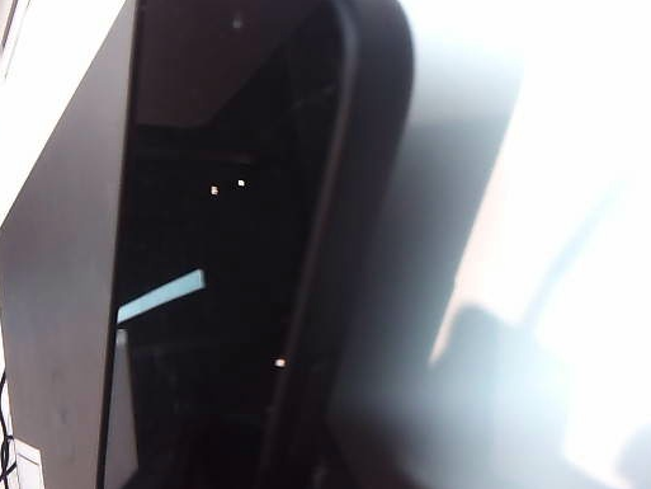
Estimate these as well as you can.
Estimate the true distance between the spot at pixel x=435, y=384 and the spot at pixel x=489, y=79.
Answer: Around 5.2 centimetres
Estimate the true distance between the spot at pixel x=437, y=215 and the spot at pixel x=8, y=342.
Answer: Around 36.2 centimetres
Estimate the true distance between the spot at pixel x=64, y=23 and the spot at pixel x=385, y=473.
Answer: Around 26.9 centimetres
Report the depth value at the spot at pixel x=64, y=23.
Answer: Around 28.2 centimetres
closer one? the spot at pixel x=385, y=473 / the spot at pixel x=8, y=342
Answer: The spot at pixel x=385, y=473
